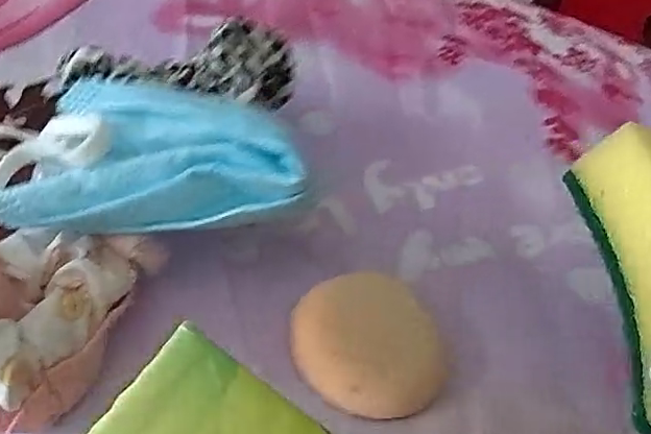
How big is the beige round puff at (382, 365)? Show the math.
Physical span ≈ 5.1 cm
Edges: (316, 284), (421, 412)
Apparent span = √((421 − 316)² + (412 − 284)²) = 166 px
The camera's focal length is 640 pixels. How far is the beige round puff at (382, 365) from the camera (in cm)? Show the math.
Depth = focal length × physical span / apparent span = 640 × 5.1 / 166 = 19.7 cm
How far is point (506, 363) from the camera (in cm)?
21.2
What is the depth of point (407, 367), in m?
0.19
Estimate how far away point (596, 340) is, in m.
0.23
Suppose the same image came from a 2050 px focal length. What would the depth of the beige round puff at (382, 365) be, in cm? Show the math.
Depth = focal length × physical span / apparent span = 2050 × 5.1 / 166 = 63.0 cm
